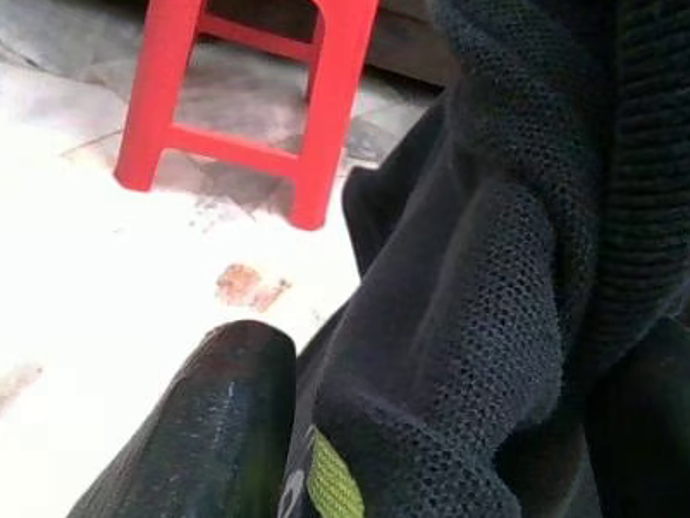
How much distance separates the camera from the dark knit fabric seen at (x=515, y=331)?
roughly 6.5 cm
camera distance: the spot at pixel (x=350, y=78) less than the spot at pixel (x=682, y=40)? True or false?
false
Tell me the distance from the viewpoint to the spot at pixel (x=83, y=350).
roughly 90.2 cm
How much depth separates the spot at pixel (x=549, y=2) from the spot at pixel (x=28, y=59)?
roughly 112.3 cm
